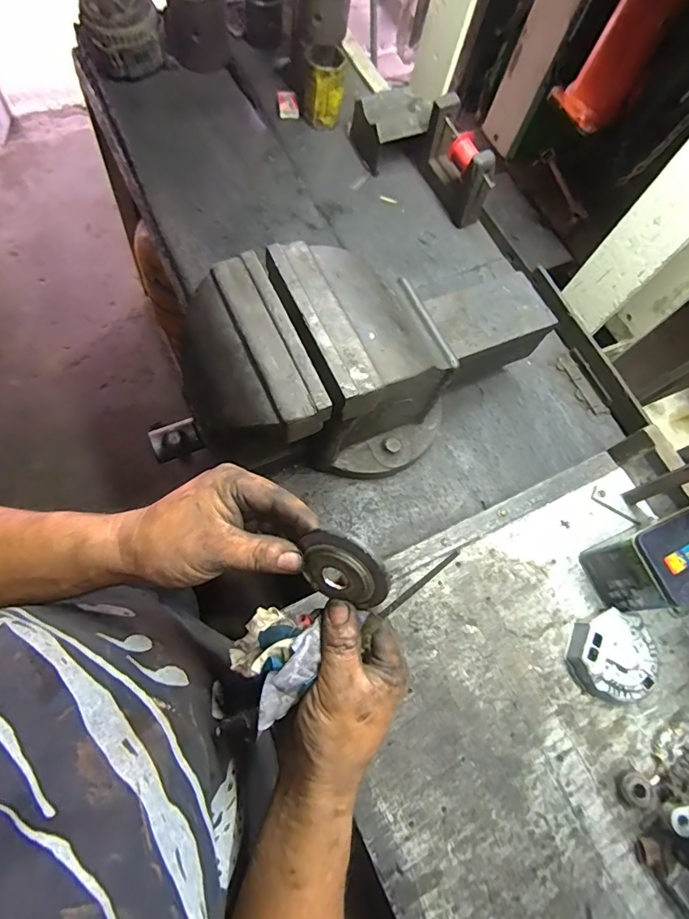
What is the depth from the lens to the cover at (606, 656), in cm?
62.7
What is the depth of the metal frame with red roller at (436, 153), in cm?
87.0
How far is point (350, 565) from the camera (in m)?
0.323
